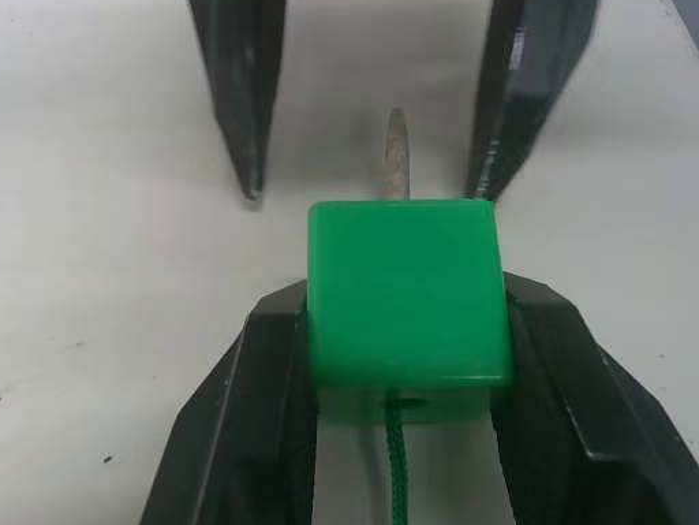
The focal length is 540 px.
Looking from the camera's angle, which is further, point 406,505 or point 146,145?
point 146,145

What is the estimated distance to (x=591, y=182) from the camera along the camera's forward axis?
0.118 metres

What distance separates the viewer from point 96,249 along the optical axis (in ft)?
0.351

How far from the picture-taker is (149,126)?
12.2cm

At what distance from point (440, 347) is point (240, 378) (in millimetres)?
26

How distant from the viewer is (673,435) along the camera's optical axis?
6.1 cm

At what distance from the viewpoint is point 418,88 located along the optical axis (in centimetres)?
12.8

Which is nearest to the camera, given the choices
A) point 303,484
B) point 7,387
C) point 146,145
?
point 303,484

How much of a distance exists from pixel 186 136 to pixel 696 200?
115 mm

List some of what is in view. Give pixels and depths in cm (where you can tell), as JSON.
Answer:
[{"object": "green block", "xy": [407, 304], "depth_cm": 7.5}, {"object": "lace", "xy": [399, 494]}, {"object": "pale table", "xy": [63, 190]}]

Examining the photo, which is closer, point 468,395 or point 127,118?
point 468,395

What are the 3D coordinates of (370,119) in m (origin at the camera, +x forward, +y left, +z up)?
(0.124, -0.005, 0.033)

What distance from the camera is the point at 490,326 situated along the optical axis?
0.241ft

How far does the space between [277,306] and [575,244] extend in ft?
0.216

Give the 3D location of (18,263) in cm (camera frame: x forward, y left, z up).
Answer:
(10.6, 6.6, 0.0)

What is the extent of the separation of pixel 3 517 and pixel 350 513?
5.4 centimetres

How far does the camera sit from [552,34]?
9.2cm

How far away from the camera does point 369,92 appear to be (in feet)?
0.418
